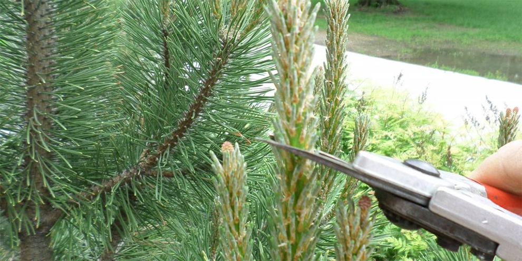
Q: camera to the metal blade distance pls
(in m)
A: 0.26 m
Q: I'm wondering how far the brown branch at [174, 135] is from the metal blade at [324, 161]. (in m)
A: 0.19 m
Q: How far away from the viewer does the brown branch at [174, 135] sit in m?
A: 0.43 m
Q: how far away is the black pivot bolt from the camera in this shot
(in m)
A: 0.30 m
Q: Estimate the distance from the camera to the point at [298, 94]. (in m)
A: 0.26 m
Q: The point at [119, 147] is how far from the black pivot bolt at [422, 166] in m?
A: 0.22 m
